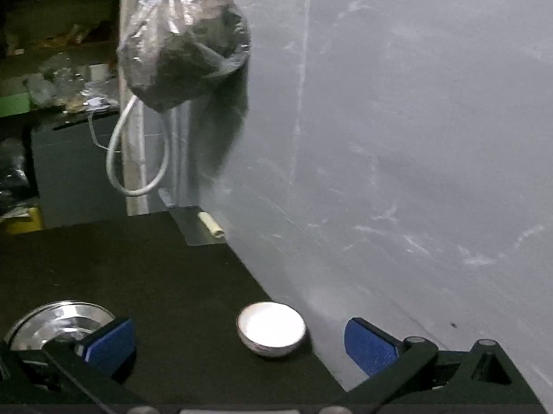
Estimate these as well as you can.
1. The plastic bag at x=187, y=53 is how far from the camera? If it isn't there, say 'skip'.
Approximately 41.9 cm.
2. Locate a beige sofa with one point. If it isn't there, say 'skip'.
skip
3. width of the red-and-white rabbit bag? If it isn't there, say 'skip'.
skip
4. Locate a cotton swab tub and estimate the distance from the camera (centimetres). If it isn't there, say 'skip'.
skip
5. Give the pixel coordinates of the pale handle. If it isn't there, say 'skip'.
x=212, y=225
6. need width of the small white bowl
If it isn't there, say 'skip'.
8.9 cm or so.
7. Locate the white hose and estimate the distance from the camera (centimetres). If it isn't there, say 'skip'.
x=113, y=147, 75.5 cm
